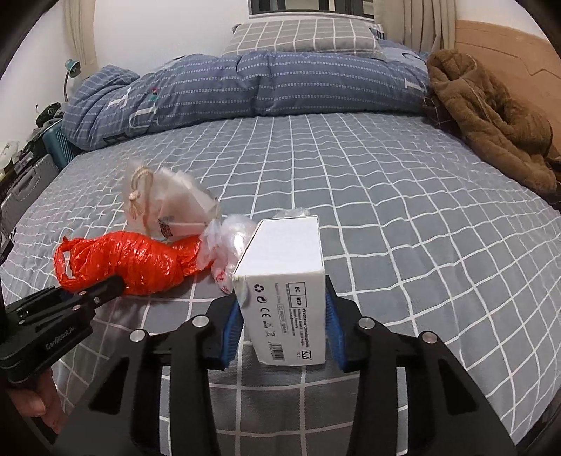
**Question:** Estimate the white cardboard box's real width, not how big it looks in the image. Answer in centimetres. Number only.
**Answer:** 4.0

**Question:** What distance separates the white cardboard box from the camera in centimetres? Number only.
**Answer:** 9.0

